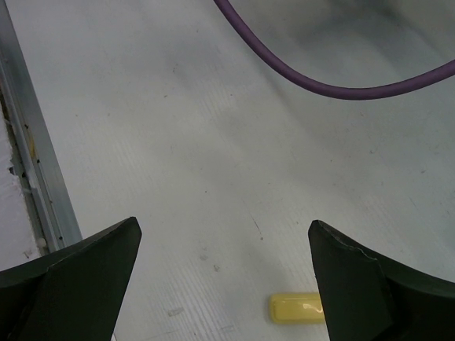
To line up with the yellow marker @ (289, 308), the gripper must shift right.
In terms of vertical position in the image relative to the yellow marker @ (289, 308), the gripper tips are further up.
